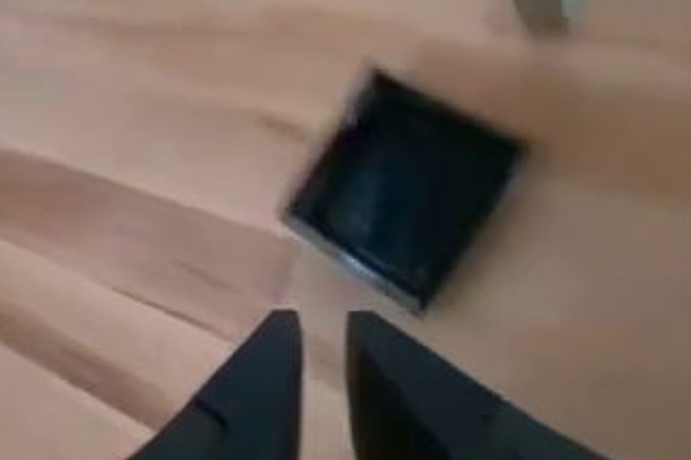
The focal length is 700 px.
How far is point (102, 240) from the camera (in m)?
0.305
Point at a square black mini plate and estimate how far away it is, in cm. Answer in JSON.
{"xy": [391, 206], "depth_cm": 23.3}
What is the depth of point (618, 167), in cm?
21.0
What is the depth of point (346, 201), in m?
0.243
